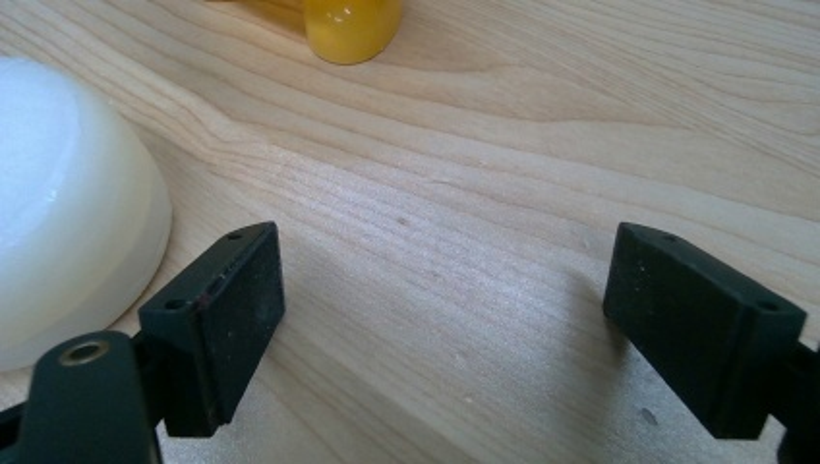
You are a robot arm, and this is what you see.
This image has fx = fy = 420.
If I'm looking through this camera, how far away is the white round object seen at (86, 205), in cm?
8.1

